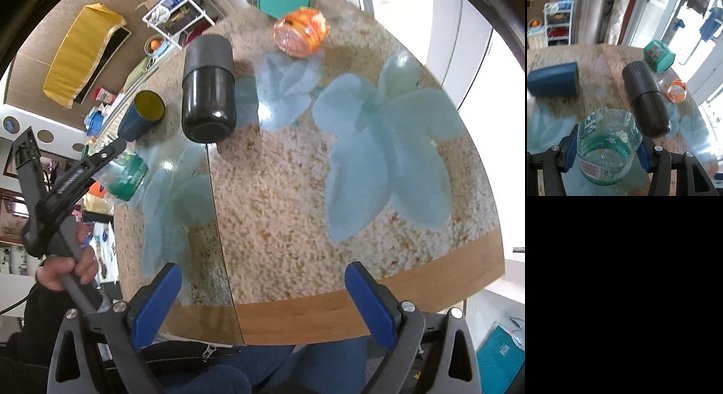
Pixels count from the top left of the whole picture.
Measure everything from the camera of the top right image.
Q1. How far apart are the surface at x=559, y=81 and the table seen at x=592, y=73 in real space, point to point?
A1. ~12.8 centimetres

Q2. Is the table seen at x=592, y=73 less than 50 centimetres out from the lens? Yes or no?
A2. yes

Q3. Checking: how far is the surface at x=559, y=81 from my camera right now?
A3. ~17.1 centimetres

